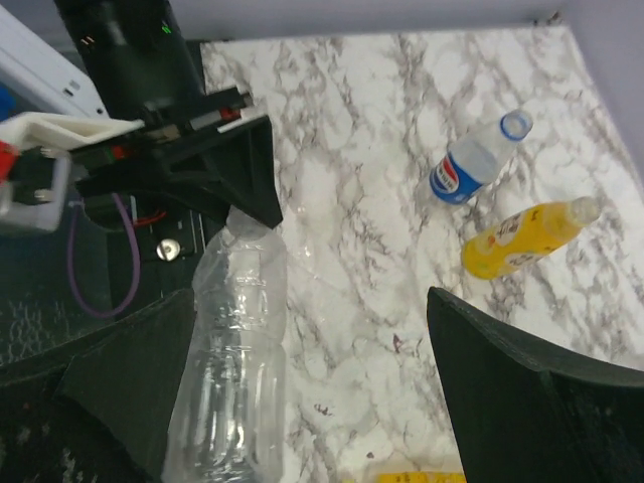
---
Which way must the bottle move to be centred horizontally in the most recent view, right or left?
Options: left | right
left
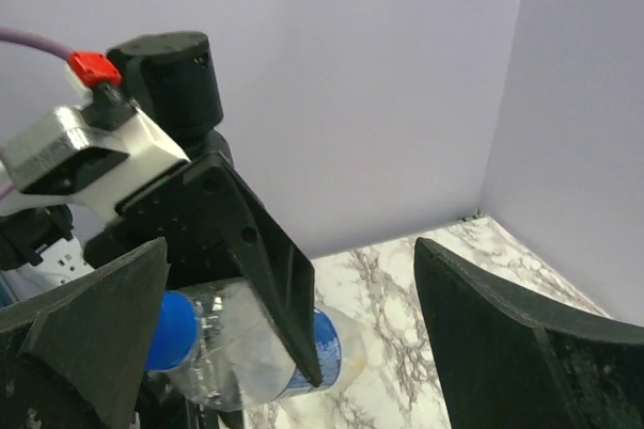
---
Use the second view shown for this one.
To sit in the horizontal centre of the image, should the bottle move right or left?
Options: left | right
right
